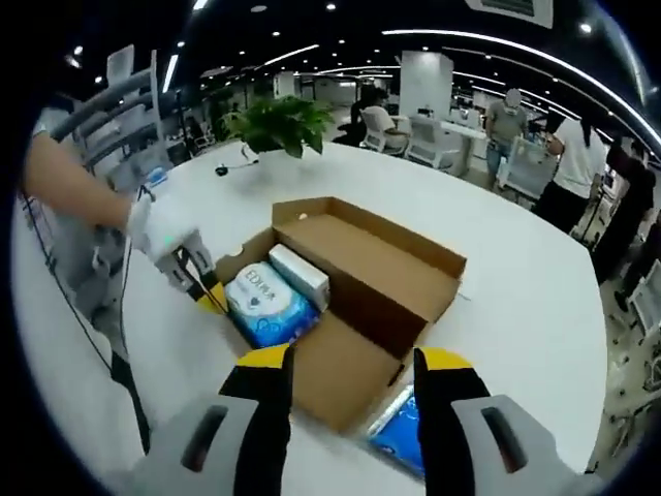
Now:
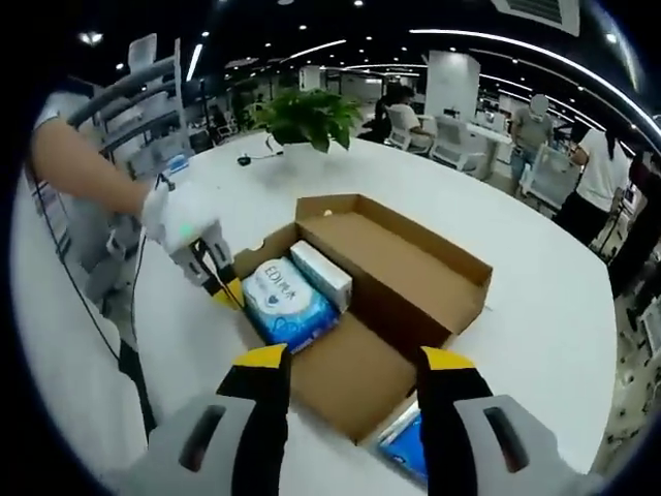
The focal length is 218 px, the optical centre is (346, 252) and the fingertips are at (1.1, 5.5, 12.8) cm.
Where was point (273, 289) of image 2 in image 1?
[254, 292]
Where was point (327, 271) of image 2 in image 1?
[305, 271]
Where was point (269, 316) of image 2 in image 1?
[251, 318]
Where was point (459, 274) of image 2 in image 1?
[433, 267]
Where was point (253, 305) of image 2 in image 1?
[236, 308]
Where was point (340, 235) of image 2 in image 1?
[316, 237]
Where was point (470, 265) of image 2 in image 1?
[444, 257]
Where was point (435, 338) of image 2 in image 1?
[412, 328]
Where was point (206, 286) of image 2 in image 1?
[190, 292]
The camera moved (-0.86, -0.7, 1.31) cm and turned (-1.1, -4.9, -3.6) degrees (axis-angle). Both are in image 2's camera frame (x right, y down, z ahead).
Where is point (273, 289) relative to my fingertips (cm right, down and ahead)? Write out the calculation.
In image 1: (254, 292)
Lens distortion: small
With the camera's turn undone = (254, 292) rotated by (1.1, 4.9, 3.6) degrees = (273, 281)
Parallax in y = 281 − 289 = -8 px, too small to triangulate
Depth ≈ 28.3 cm
Right of the camera ≈ -10.0 cm
Down from the camera ≈ 5.1 cm
Offset = (right, down, depth) − fingertips = (-10.0, 5.1, 28.3) − (1.1, 5.5, 12.8) = (-11.1, -0.4, 15.5) cm
Would the fingertips close on that exact spot? no
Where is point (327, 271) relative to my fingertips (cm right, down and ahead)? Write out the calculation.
In image 1: (305, 271)
Lens distortion: small
With the camera's turn undone = (305, 271) rotated by (1.1, 4.9, 3.6) degrees = (323, 265)
Parallax in y = 265 − 271 = -6 px, too small to triangulate
Depth ≈ 30.3 cm
Right of the camera = (x − centre x) × depth ÷ focal length = (327 − 346) × 30.3 ÷ 218 = -2.6 cm
Down from the camera = (y − centre y) × depth ÷ focal length = (271 − 252) × 30.3 ÷ 218 = 2.6 cm
Offset = (right, down, depth) − fingertips = (-2.6, 2.6, 30.3) − (1.1, 5.5, 12.8) = (-3.7, -2.9, 17.5) cm
Would the fingertips close on that exact spot? no
